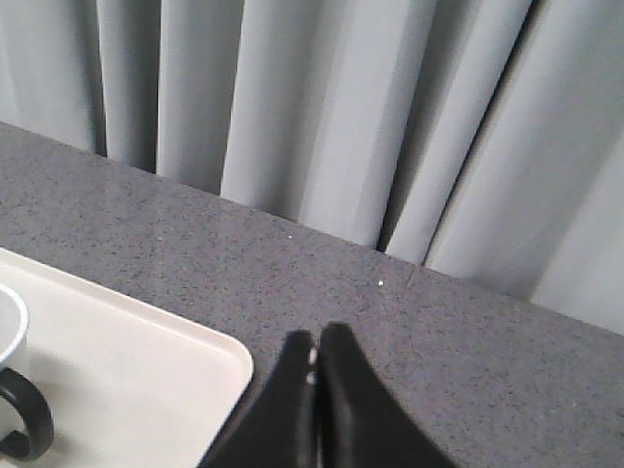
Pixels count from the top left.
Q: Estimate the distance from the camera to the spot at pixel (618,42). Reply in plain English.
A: About 520 mm.
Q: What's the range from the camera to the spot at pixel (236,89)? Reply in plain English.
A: It's 631 mm away.
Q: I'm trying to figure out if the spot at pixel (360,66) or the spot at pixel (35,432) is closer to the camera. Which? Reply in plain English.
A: It's the spot at pixel (35,432).
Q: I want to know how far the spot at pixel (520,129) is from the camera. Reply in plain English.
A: Roughly 550 mm from the viewpoint.
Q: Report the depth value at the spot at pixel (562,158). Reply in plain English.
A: That's 585 mm.
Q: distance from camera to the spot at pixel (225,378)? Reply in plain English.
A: It's 490 mm away.
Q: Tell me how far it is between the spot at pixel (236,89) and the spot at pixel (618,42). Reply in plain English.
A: That's roughly 350 mm.
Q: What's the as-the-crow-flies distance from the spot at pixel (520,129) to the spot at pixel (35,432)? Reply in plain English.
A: approx 438 mm
